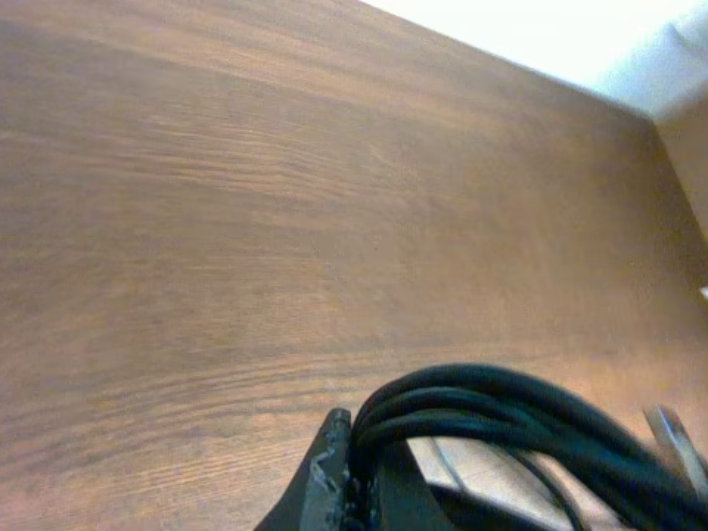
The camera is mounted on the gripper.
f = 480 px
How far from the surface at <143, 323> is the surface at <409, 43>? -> Straight line: 426mm.
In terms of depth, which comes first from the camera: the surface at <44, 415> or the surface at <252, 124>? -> Should be the surface at <44, 415>.
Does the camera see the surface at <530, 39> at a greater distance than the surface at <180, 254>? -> yes
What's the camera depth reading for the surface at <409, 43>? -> It's 542mm away.
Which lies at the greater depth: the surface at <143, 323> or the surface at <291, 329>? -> The surface at <291, 329> is further away.
